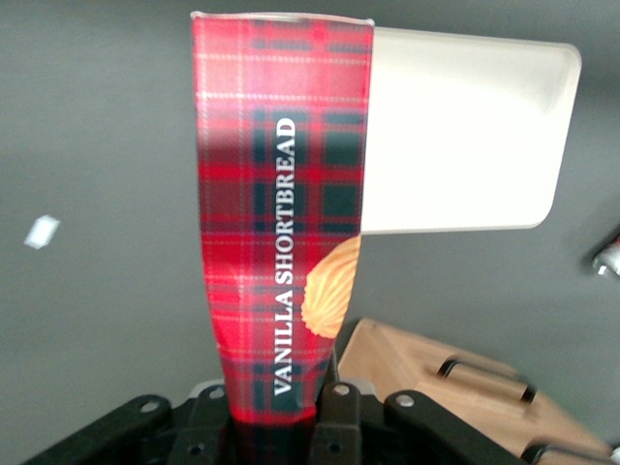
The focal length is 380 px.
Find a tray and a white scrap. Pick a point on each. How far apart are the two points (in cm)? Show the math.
Tray: at (465, 136), depth ≈ 54.1 cm
White scrap: at (41, 232), depth ≈ 45.6 cm
Gap in the image plane ≈ 57.1 cm
Depth gap = 54.1 - 45.6 = 8.5 cm
Distance = √(gap in the image plane² + depth gap²) = √(57.1² + 8.5²) = 57.7 cm
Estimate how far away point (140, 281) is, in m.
0.502
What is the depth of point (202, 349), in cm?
55.1
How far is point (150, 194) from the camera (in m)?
0.471
